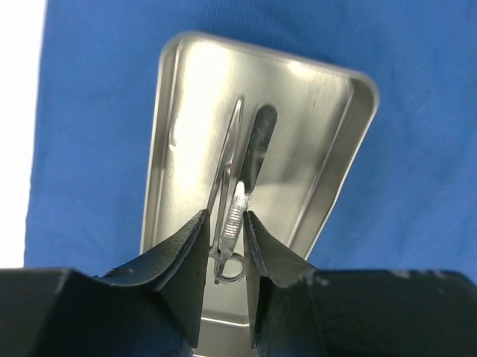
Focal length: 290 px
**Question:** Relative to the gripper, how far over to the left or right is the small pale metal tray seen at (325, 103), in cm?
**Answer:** 4.8 right

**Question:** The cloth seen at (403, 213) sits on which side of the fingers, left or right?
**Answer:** right

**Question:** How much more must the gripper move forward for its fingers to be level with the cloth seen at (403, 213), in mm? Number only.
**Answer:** 16

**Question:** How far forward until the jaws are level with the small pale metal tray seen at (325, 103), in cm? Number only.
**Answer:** 4.0

